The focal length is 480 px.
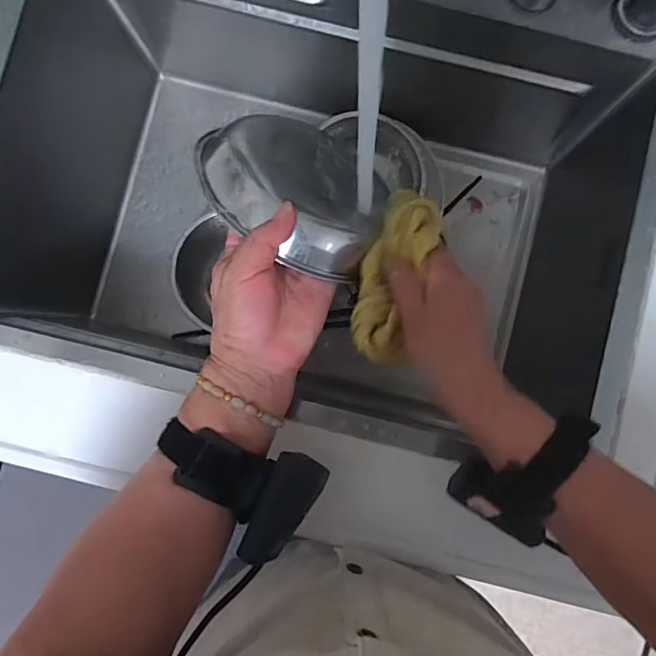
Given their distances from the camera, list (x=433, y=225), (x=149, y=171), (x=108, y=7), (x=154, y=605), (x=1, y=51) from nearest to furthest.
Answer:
1. (x=154, y=605)
2. (x=433, y=225)
3. (x=1, y=51)
4. (x=108, y=7)
5. (x=149, y=171)

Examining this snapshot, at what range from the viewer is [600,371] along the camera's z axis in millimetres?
392

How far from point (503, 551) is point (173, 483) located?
27.1cm

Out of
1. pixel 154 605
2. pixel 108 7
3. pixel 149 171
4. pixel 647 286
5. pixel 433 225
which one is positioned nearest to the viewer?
pixel 154 605

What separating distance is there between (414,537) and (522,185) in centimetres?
46.4

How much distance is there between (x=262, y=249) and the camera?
317mm

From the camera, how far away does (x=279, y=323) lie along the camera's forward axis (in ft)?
1.07

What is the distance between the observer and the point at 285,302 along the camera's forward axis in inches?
13.06

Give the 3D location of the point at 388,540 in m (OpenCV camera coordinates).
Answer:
(0.052, 0.178, 0.399)

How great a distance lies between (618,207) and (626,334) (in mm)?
115

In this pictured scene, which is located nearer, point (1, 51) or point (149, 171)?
point (1, 51)

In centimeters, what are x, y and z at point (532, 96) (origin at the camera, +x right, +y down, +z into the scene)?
(25.7, -28.9, 59.1)

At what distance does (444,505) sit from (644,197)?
314 millimetres

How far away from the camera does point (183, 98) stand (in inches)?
25.90

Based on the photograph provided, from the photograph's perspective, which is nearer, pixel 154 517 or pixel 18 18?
pixel 154 517

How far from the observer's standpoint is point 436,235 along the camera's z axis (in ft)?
1.13

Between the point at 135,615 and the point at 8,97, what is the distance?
1.482ft

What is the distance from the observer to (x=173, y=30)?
64.6cm

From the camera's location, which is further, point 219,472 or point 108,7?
point 108,7

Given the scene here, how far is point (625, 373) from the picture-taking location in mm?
388

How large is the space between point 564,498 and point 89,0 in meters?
0.63

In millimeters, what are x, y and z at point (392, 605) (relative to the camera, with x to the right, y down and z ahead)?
(41, 173, 298)

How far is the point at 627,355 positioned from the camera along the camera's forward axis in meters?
0.39
